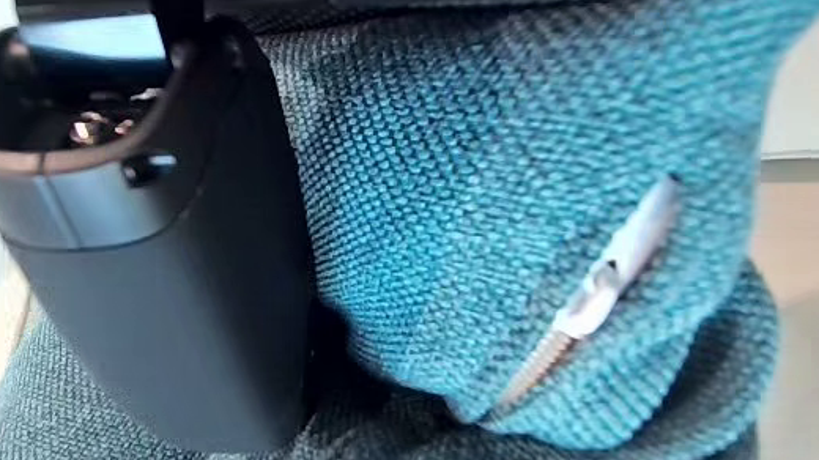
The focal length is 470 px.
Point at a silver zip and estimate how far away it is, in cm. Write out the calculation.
Pixel: (635, 243)
Endpoints: (514, 409), (678, 185)
Apparent span = √((678 − 514)² + (409 − 185)²) = 278 px
True span ≈ 3.7 cm
Depth = focal length × true span / apparent span = 470 × 3.7 / 278 = 6.3 cm
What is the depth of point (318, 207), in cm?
7.0
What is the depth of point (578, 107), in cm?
5.8
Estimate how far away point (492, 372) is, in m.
0.066
